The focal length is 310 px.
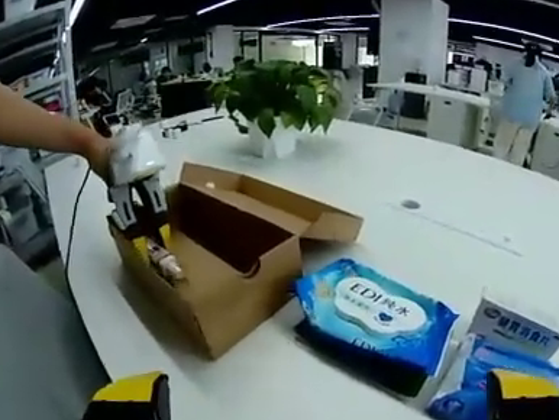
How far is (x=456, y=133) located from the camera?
272.1cm

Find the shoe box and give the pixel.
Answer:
(223, 278)

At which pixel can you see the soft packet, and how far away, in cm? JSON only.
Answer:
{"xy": [375, 315], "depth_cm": 29.2}

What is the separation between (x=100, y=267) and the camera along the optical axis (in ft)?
1.585

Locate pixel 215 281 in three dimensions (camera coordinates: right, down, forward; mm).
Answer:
(-94, 100, 424)

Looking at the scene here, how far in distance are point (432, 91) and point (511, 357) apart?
335.8 centimetres

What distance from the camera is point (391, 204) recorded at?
23.34 inches

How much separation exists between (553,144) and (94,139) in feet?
10.314

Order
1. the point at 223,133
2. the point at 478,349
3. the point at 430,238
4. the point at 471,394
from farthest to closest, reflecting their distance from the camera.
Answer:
the point at 223,133
the point at 430,238
the point at 478,349
the point at 471,394

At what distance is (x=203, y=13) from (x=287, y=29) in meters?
1.919

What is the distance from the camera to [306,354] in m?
0.307

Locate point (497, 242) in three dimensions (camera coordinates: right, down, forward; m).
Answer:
(0.391, 0.051, 0.447)

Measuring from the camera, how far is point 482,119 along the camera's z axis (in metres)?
2.754

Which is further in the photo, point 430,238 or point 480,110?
point 480,110

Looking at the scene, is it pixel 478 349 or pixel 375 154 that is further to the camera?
pixel 375 154

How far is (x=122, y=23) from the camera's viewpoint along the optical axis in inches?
187.58

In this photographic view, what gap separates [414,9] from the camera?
425.2 centimetres

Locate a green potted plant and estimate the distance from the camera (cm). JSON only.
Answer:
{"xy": [278, 97], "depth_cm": 77.1}

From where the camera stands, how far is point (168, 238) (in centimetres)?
49.1

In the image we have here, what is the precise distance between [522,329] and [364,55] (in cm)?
653.6

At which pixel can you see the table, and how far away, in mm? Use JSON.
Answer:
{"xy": [556, 249], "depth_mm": 405}
